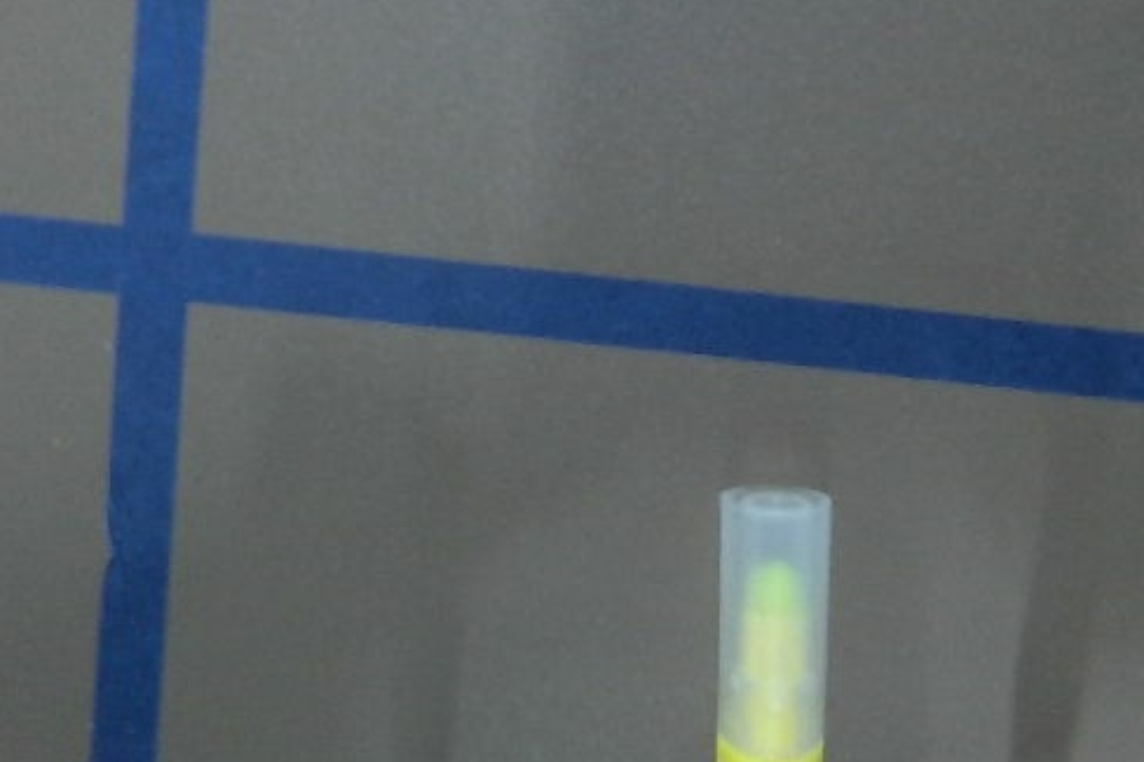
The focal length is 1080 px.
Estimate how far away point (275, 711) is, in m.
0.166
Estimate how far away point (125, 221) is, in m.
0.158
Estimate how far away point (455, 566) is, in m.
0.163
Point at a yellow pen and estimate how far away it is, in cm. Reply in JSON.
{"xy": [777, 528], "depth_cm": 15.4}
